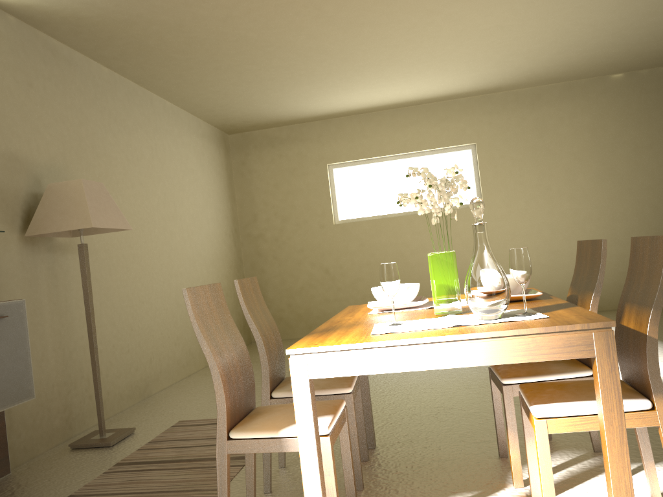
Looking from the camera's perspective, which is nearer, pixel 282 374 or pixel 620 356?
pixel 620 356

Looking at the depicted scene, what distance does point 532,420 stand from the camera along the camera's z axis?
2017 millimetres

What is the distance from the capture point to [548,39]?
5.74 m

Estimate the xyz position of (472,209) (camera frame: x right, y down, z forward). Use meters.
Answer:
(0.49, -0.14, 2.00)

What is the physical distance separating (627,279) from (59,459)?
341 cm

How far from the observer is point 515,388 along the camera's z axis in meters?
2.46

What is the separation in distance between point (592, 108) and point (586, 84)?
32 cm

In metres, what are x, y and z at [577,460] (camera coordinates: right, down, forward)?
(1.15, 0.99, 2.68)

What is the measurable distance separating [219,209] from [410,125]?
110 inches

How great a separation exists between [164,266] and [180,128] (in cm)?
174

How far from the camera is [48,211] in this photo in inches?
149

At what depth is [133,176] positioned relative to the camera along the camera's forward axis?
17.7ft

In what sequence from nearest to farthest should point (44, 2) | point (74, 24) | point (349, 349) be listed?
point (349, 349), point (44, 2), point (74, 24)

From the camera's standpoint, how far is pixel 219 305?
2.41 m

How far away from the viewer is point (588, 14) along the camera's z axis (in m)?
5.19

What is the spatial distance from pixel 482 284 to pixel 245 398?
1.07 m

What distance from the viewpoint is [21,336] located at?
3.19 metres

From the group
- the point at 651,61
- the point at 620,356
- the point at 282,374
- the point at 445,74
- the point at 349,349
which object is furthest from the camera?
the point at 651,61

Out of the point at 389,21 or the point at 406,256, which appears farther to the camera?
the point at 406,256

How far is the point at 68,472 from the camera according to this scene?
3.36 m

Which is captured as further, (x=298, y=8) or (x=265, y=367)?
(x=298, y=8)

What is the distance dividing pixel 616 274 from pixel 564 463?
5353 millimetres

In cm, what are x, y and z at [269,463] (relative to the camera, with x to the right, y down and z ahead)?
(-29, 101, 270)
